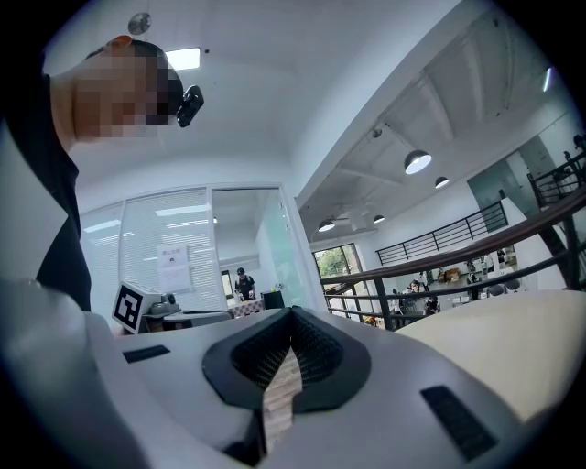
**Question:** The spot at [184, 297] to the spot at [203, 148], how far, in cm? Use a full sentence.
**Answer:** The vector from the spot at [184, 297] to the spot at [203, 148] has a length of 193 cm.

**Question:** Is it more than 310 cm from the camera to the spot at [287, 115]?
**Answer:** no

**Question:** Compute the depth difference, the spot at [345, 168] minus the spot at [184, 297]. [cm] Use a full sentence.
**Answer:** The spot at [345, 168] is more remote from the camera than the spot at [184, 297] by 251 cm.

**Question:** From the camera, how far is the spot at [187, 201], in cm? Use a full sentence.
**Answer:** The spot at [187, 201] has a depth from the camera of 132 cm.

